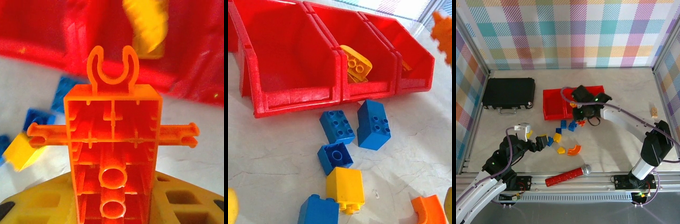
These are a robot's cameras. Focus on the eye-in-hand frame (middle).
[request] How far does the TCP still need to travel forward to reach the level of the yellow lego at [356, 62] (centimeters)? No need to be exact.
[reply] Approximately 28 cm.
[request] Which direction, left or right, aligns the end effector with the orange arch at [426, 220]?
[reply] Looks like right.
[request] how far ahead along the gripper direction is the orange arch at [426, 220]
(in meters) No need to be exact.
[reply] Approx. 0.10 m.
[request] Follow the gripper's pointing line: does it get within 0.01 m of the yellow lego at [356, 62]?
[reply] no
